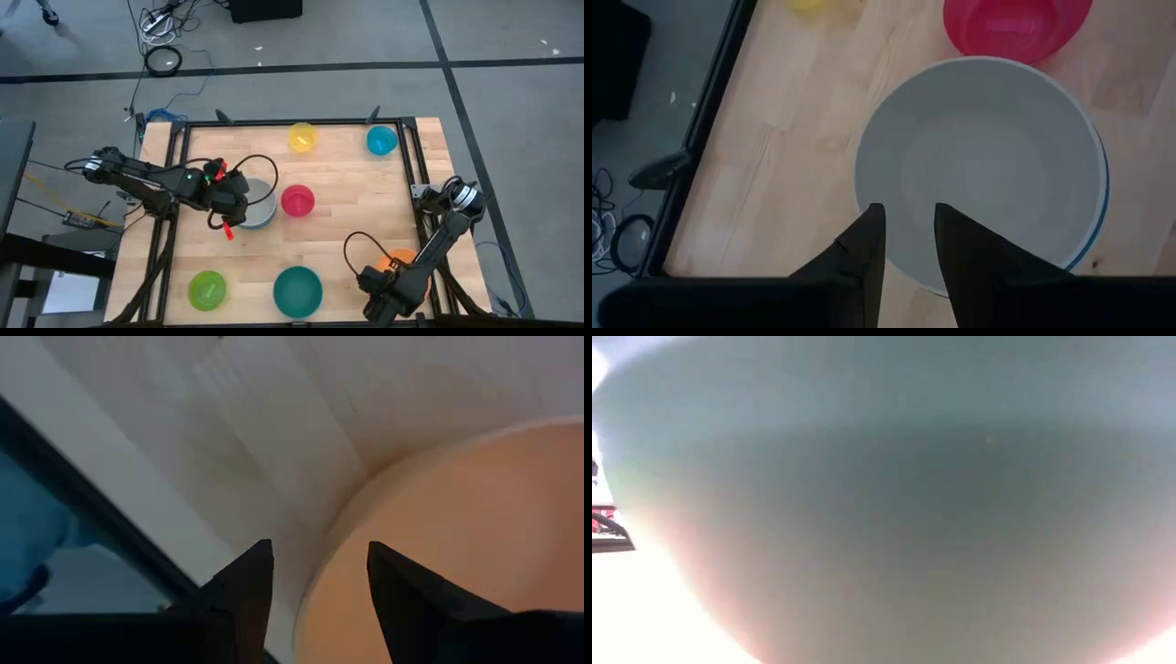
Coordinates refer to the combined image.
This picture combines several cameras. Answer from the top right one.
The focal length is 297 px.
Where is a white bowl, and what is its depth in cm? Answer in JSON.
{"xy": [985, 156], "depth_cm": 24.9}
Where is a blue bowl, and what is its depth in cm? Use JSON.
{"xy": [1101, 205], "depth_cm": 17.2}
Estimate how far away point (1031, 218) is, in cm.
22.1
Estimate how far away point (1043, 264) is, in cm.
6.4
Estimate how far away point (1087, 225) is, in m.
0.17
